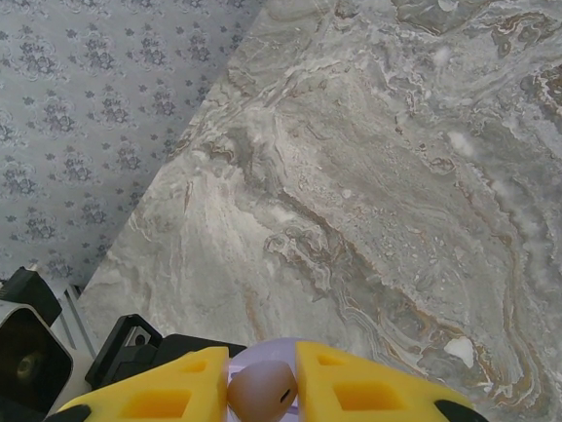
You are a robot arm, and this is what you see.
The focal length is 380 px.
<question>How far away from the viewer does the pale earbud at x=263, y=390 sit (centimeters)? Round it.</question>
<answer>about 9 centimeters</answer>
